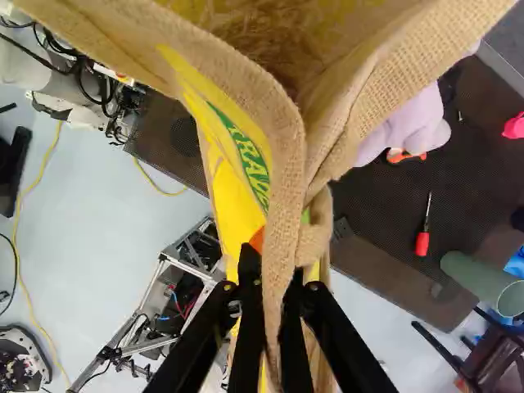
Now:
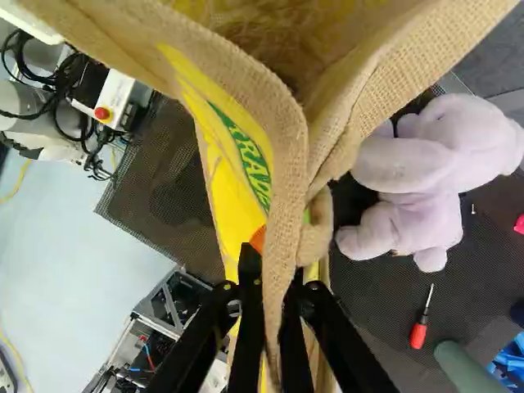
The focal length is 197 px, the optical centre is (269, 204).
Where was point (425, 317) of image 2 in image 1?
[426, 225]
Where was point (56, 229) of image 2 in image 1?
[79, 213]
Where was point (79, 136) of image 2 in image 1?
[100, 100]
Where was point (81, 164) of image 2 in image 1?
[103, 130]
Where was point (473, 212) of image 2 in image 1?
[460, 119]
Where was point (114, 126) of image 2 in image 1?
[132, 86]
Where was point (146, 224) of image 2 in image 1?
[169, 157]
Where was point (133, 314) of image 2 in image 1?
[161, 256]
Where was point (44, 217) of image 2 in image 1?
[68, 203]
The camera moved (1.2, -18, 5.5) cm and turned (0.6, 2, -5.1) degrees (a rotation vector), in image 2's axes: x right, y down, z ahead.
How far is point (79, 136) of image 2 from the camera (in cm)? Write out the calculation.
Same point in image 1: (100, 100)
Lens distortion: small
With the camera's turn undone = (100, 100) rotated by (-0.6, -2, 5.1) degrees = (99, 84)
Disparity in y = 84 - 136 = -52 px
Pixels from centre = 84 - 204 = -120 px
Depth = (focal length * move down - pixels from centre * move ahead) / disparity = (197 * (-18) - (-120) * 5.5) / (-52) = (-3546 - (-660)) / (-52) = -2886 / (-52) = 55.5 cm
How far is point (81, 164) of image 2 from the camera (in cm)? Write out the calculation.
Same point in image 1: (103, 130)
Lens distortion: small
With the camera's turn undone = (103, 130) rotated by (-0.6, -2, 5.1) degrees = (99, 115)
Disparity in y = 115 - 164 = -49 px
Pixels from centre = 115 - 204 = -89 px
Depth = (focal length * move down - pixels from centre * move ahead) / disparity = (197 * (-18) - (-89) * 5.5) / (-49) = (-3546 - (-489.5)) / (-49) = -3056.5 / (-49) = 62.4 cm
